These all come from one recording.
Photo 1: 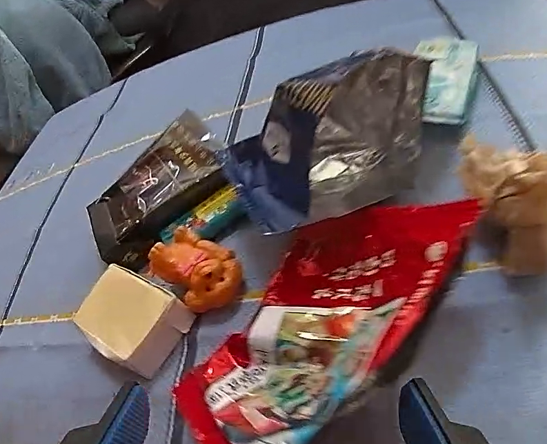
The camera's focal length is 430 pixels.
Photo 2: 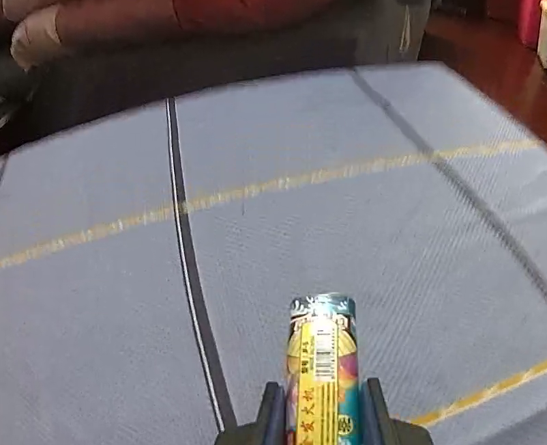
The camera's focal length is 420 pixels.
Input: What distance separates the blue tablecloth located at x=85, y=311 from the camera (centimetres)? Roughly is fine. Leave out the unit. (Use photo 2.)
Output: 20
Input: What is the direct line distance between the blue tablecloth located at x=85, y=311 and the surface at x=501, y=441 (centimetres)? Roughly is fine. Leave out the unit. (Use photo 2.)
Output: 20
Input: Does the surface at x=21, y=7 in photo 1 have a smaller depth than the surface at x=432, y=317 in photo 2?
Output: no
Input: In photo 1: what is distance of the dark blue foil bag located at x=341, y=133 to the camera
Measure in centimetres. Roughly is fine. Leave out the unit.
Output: 15
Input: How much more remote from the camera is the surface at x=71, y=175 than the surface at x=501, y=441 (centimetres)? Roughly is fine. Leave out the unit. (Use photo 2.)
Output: 17
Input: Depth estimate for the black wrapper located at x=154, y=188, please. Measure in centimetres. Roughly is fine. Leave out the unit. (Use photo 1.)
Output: 22
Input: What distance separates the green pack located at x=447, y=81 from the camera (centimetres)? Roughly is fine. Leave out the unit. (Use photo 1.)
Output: 21
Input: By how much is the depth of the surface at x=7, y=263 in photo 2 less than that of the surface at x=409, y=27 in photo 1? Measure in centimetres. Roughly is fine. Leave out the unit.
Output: 6
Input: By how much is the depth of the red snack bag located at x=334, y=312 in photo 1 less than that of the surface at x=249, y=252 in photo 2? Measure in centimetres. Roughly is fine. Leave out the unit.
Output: 8
